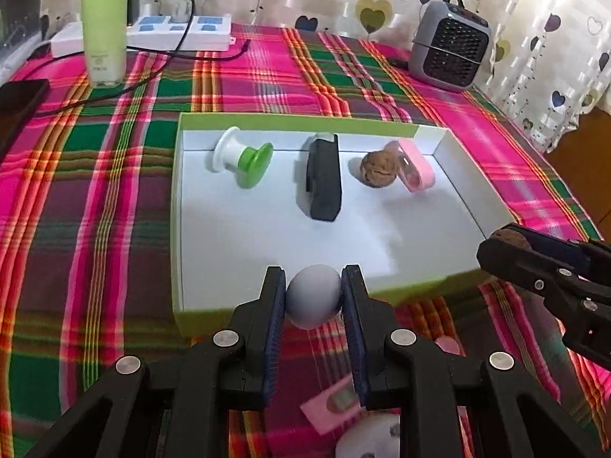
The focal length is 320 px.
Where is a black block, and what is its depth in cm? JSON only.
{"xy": [323, 178], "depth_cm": 21.1}
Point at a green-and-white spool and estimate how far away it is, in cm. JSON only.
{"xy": [242, 158], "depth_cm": 20.9}
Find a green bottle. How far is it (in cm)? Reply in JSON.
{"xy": [104, 16], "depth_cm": 21.9}
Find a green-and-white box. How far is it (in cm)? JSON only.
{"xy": [187, 312], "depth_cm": 12.1}
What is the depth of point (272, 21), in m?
0.49
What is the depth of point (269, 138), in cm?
24.5
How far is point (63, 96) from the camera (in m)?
0.25
